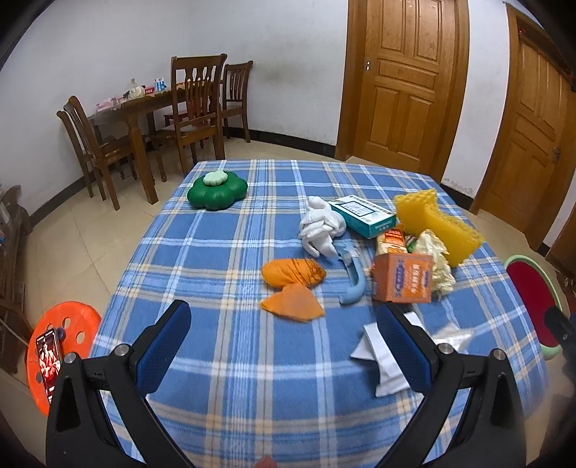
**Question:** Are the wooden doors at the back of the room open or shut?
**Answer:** Shut

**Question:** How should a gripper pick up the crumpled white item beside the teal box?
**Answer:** Pinch it gently from above, taking care not to knock the box next to it.

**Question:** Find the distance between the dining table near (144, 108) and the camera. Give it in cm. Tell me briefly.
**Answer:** I'd say 94.9 cm.

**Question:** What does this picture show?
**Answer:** A table with a striped blue and white cloth holds an assortment of small objects, with black gripper parts in the foreground and wooden furniture and doors behind.

